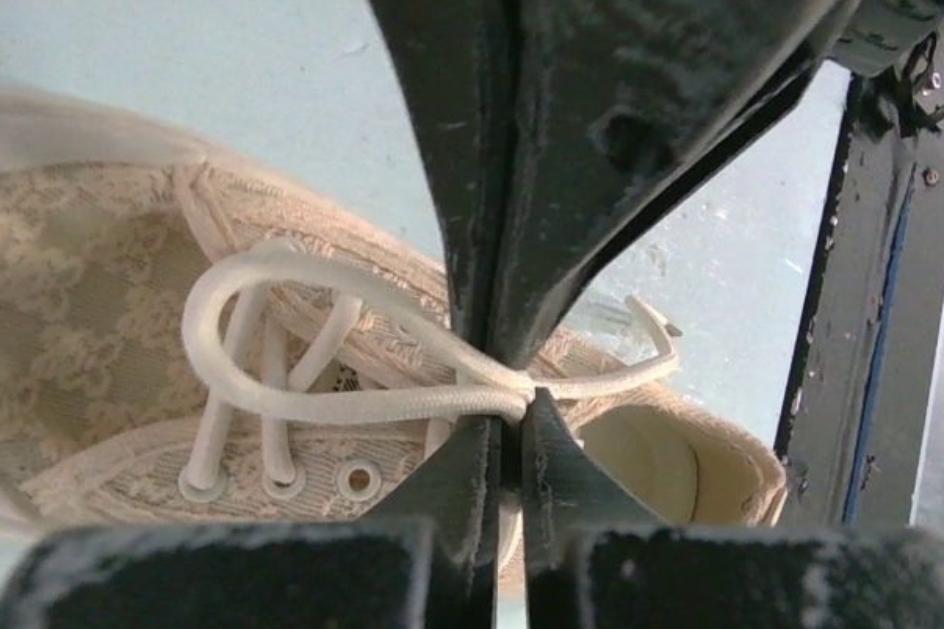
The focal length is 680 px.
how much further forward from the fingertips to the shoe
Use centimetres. Still 1.7 cm.
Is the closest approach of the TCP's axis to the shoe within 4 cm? No.
